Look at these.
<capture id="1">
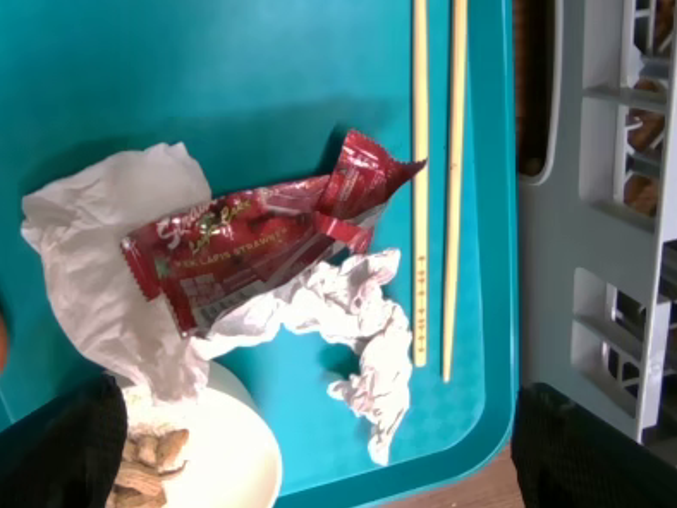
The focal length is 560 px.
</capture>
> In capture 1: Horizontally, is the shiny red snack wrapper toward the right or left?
Left.
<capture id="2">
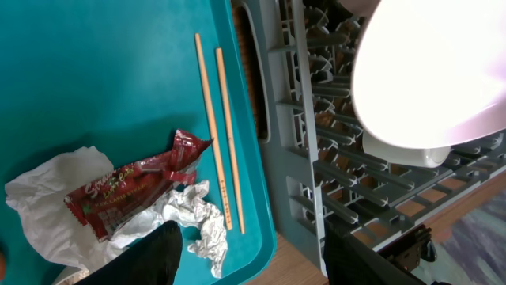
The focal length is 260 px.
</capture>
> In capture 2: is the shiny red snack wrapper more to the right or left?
Left.
